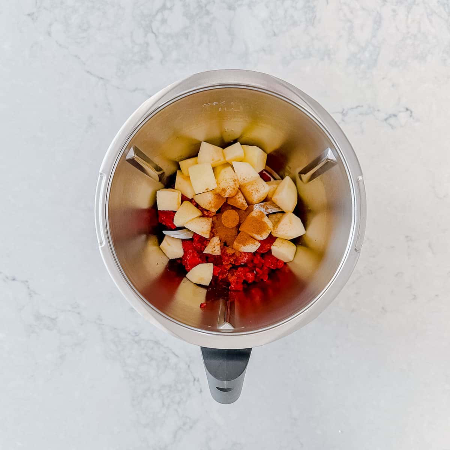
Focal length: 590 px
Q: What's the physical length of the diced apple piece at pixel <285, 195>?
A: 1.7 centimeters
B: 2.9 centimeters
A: B: 2.9 centimeters
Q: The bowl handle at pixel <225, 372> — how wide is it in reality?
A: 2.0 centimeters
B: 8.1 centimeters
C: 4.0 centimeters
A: C: 4.0 centimeters
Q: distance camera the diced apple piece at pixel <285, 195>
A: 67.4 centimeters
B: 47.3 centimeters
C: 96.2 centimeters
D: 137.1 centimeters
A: B: 47.3 centimeters
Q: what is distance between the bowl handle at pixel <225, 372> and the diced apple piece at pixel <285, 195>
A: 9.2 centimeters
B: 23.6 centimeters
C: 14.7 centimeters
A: C: 14.7 centimeters
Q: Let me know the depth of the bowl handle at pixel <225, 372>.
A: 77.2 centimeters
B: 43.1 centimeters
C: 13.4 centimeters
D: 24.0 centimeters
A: B: 43.1 centimeters
